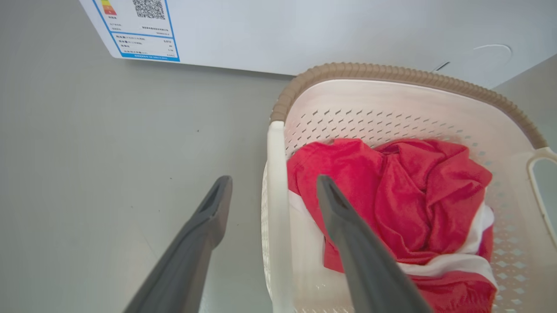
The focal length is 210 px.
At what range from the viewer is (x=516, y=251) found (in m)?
0.216

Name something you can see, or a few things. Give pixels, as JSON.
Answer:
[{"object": "label", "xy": [144, 30]}]
